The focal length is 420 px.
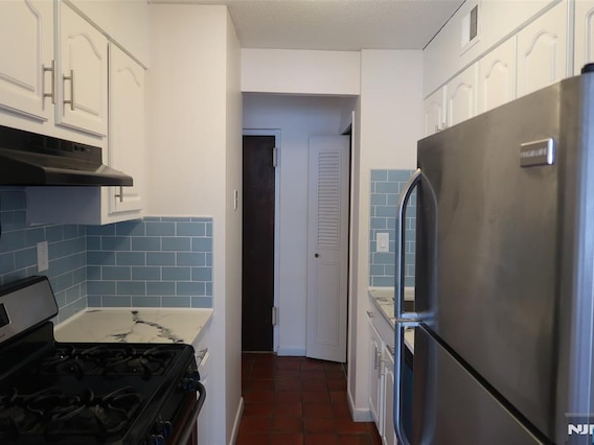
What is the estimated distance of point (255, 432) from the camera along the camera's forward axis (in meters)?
2.67

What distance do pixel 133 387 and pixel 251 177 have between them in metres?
2.73

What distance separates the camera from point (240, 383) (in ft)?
9.42

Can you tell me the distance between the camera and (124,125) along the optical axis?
1.83 metres

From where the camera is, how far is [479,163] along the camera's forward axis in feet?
2.78

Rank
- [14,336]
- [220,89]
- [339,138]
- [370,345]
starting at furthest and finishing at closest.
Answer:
[339,138] > [370,345] > [220,89] > [14,336]

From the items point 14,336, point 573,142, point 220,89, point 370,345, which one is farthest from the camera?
point 370,345

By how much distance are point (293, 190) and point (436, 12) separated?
2.09 m

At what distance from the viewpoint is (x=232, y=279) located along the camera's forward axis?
7.75 feet

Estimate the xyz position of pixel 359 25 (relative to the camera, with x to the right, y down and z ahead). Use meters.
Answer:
(0.33, -1.06, 2.27)

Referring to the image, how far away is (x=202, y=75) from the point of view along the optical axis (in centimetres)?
209

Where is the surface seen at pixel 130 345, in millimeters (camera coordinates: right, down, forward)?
(-659, 485, 1672)

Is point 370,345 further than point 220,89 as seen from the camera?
Yes

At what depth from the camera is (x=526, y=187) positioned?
0.69 m

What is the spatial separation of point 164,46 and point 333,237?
2.18m

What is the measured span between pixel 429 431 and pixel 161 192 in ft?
5.29

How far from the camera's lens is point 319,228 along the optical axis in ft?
12.5

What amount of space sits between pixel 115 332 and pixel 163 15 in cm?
153

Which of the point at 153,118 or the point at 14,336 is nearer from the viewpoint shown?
the point at 14,336

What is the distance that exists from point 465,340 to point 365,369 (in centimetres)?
195

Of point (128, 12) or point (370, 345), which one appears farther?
point (370, 345)

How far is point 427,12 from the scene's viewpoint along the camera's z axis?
6.89 feet

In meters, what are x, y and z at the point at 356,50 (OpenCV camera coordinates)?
(0.37, -1.07, 2.64)
